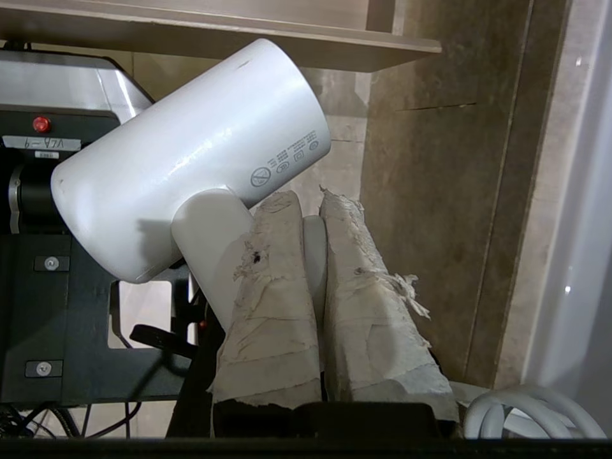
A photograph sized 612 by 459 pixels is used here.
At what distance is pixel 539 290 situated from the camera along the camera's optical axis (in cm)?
55.2

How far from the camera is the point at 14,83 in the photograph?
65.1 cm

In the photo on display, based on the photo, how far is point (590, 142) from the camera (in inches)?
19.89

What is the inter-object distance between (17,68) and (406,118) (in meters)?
0.714

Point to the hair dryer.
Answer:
(190, 159)

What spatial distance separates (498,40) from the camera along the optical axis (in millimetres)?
580

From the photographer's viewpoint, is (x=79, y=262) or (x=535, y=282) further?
(x=535, y=282)

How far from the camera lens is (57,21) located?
0.499 m

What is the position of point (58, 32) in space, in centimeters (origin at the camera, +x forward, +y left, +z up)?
(56.3, 36.0, 28.7)

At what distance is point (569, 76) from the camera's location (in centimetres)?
49.0

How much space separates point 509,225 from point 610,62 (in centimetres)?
21.2

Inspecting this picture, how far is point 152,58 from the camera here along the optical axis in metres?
0.856

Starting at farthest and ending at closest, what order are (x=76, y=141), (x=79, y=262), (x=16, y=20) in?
1. (x=76, y=141)
2. (x=16, y=20)
3. (x=79, y=262)

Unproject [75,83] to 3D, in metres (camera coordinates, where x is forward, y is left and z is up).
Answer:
(0.676, 0.400, 0.253)

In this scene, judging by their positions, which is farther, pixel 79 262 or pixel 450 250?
pixel 450 250

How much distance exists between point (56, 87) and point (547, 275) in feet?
2.662

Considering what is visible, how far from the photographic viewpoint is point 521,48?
1.766 ft

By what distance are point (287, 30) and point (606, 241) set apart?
1.567 ft
